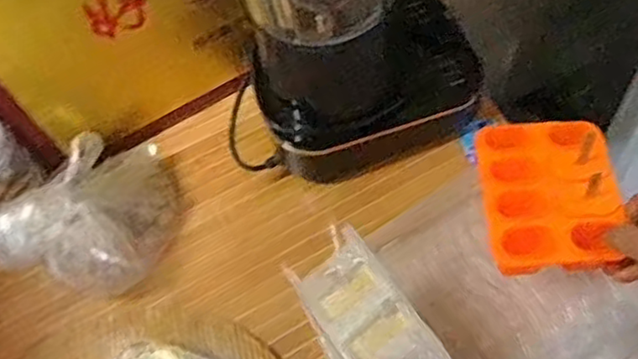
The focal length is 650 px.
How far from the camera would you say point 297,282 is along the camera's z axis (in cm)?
55.7

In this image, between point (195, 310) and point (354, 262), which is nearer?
point (354, 262)

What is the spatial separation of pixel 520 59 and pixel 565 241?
0.662m

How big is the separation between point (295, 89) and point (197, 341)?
0.274 metres

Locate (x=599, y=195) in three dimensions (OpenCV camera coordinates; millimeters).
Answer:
(242, 15, 533)

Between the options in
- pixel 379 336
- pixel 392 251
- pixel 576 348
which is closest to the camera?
pixel 379 336

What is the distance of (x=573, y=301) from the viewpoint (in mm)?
638

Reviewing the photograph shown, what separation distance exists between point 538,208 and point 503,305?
0.487 feet

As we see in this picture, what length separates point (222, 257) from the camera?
2.521 ft

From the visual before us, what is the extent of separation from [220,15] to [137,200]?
220 mm

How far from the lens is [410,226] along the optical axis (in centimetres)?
70.6

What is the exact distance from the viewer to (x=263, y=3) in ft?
1.856

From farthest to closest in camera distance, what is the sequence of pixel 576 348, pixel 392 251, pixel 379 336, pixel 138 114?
pixel 138 114
pixel 392 251
pixel 576 348
pixel 379 336

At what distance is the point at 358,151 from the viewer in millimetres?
780

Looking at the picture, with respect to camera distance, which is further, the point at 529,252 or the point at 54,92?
the point at 54,92

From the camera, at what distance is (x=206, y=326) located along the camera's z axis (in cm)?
70.6

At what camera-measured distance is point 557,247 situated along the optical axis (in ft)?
1.743

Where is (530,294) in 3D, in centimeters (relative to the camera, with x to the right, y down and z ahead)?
(21.7, 11.8, 64.9)

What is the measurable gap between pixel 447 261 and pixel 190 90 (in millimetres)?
375

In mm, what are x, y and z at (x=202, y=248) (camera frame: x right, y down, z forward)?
(-123, 74, 762)

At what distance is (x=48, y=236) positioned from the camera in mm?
661

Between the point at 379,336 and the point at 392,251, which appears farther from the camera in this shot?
the point at 392,251

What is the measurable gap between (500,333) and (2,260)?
47.6 cm
